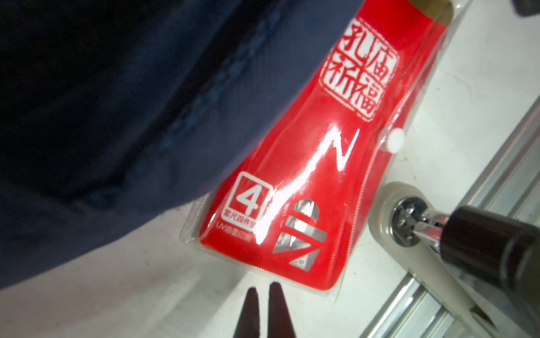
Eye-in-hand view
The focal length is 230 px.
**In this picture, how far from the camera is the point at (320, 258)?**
119 millimeters

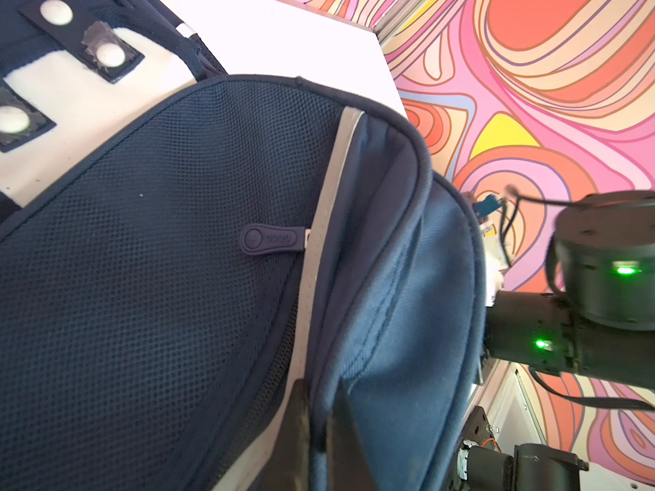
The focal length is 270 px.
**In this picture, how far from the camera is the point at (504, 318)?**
246 millimeters

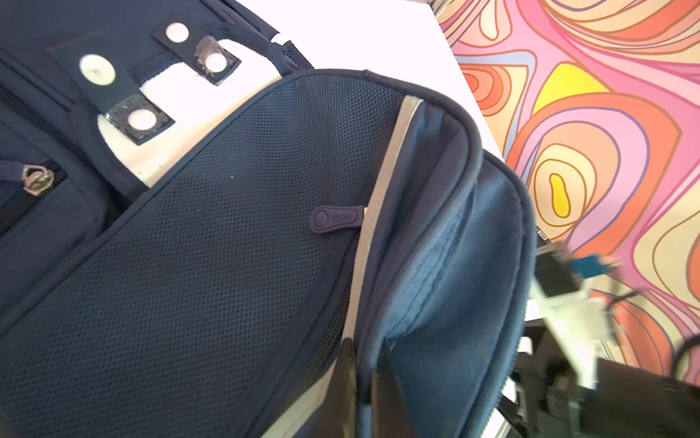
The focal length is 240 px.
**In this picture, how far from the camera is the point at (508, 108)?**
572 millimeters

